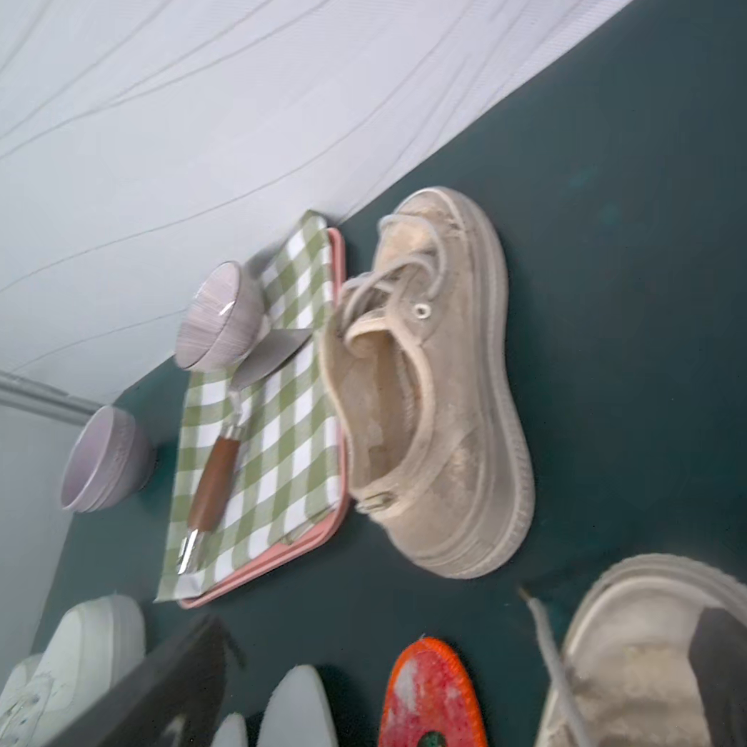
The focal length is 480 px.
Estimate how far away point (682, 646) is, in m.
0.156
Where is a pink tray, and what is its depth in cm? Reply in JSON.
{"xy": [279, 554], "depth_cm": 34.9}
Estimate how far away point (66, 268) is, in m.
0.523
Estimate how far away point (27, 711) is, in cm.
36.8
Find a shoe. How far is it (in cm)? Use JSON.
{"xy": [413, 340], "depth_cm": 23.9}
